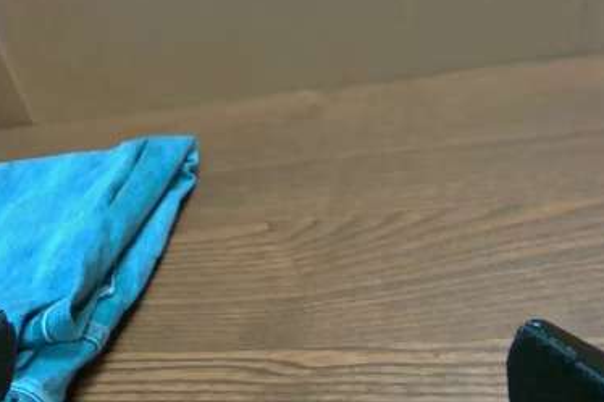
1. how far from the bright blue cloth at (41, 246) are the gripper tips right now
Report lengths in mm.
326
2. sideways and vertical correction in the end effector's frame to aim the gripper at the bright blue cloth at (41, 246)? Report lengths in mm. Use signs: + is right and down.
-162, 153
